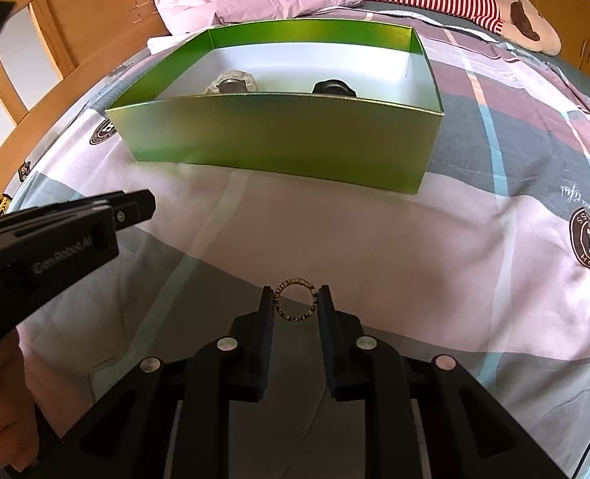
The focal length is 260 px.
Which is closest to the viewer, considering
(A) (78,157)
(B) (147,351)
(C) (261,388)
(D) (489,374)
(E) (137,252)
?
(C) (261,388)

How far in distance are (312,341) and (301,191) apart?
10.3 cm

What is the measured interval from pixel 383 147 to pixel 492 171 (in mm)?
125

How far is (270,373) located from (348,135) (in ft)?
0.473

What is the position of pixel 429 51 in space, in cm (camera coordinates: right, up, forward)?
(22.9, 31.7, 31.5)

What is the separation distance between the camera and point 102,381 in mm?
128

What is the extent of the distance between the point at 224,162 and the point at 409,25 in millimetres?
555

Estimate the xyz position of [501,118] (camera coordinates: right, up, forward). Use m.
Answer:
(0.246, 0.142, 0.214)

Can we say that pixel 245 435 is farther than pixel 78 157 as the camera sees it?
No

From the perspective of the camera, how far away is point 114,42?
1.201ft

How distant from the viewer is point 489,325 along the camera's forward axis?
121 millimetres

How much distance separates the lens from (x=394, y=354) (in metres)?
0.071

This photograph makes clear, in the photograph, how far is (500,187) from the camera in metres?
0.168

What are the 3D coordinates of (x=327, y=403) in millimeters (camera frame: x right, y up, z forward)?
(17, -87, 117)

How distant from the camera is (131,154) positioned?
24.2 cm

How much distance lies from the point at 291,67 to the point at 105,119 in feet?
1.011

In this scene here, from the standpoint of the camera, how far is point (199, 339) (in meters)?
0.142

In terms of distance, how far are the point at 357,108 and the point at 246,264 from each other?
0.115 metres

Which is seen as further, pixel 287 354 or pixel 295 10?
pixel 295 10

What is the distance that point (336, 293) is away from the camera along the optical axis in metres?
0.148

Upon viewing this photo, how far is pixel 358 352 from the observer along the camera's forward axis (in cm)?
7.5

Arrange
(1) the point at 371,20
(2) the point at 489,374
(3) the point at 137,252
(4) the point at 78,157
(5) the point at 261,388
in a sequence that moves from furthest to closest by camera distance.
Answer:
(1) the point at 371,20
(4) the point at 78,157
(3) the point at 137,252
(2) the point at 489,374
(5) the point at 261,388

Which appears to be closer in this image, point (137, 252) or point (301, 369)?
point (301, 369)
